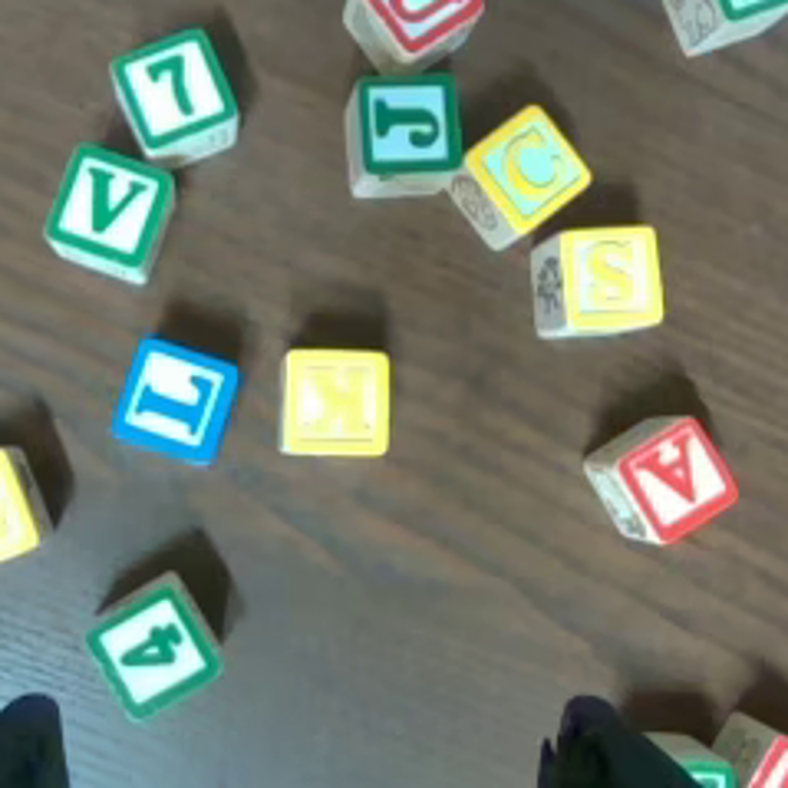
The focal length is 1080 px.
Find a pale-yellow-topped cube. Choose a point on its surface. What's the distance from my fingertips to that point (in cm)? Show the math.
Where the fingertips would meet: pixel (286, 758), depth ≈ 9.5 cm
Pale-yellow-topped cube: pixel (337, 380), depth ≈ 31.2 cm
Ahead = object depth − fingertip depth = 31.2 − 9.5 = 21.7 cm
Right of the fingertips ≈ 1.3 cm
Down from the fingertips ≈ -3.3 cm
Distance = √(ahead² + right² + down²) = √(21.7² + 1.3² + (-3.3)²) = 22.0 cm
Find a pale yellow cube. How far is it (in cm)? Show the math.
Position in the image: (529, 176)
Edge pixels: (465, 217), (565, 141)
Size in pixels = √((565 − 465)² + (217 − 141)²) = 126 px
Actual size ≈ 3.8 cm
Distance from the camera = focal length × actual size / size in pixels = 1080 × 3.8 / 126 = 32.6 cm
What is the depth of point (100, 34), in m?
0.343
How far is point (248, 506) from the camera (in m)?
0.338
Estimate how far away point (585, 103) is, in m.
0.355
